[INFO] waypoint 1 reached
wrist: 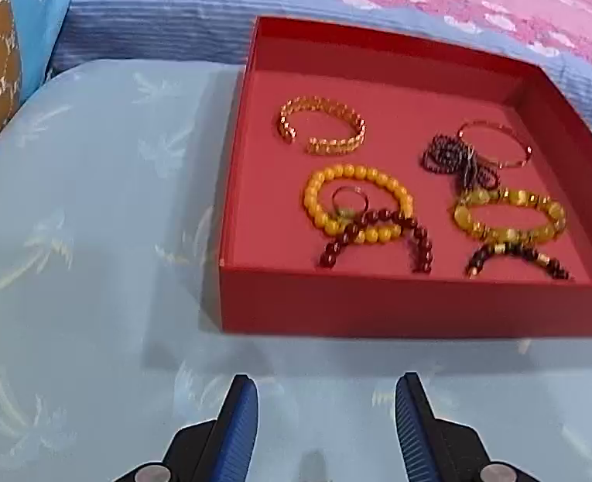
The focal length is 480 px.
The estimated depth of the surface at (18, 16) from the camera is 28.3 cm.
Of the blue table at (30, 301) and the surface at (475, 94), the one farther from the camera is the surface at (475, 94).
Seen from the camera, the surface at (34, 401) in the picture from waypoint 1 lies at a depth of 17.2 cm.
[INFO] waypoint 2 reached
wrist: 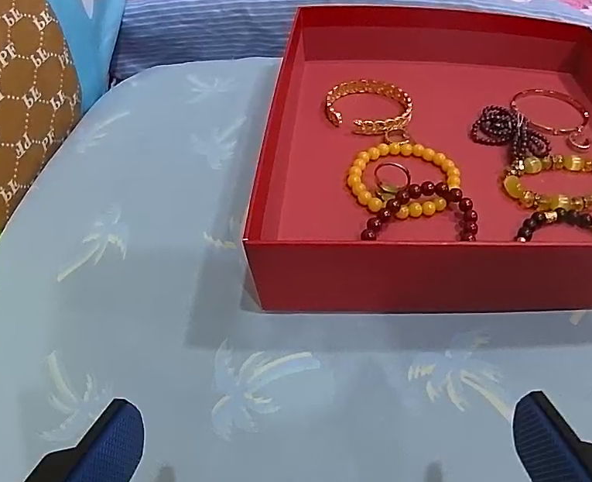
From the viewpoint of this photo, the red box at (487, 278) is 18.2 cm away.
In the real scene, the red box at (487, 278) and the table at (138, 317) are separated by 16.0 cm, point to point.
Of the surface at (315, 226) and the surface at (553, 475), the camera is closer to the surface at (553, 475).
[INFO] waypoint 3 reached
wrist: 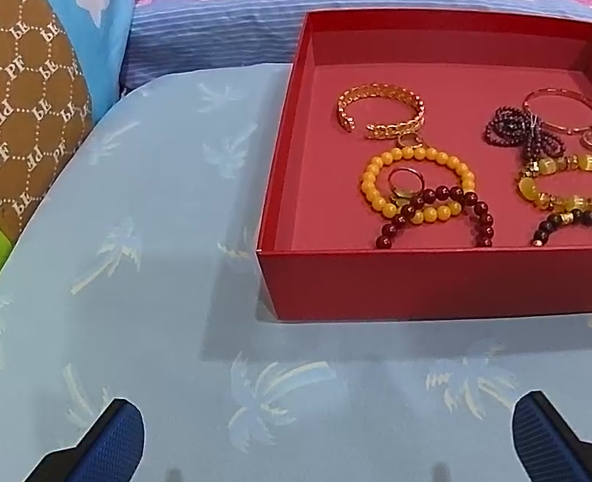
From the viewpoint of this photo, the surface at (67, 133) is 33.2 cm away.
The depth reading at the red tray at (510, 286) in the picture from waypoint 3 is 17.8 cm.
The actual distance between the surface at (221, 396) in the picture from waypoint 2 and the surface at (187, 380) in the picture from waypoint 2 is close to 1.8 cm.
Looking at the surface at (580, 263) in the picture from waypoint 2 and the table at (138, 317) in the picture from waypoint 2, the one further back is the table at (138, 317) in the picture from waypoint 2.
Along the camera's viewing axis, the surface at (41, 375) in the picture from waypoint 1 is 18.0 cm out.
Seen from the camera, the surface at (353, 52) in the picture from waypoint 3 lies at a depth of 35.2 cm.
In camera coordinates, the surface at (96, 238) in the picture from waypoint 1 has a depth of 23.5 cm.
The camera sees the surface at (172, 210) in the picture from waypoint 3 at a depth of 27.5 cm.
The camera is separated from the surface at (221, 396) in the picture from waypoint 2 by 19.0 cm.
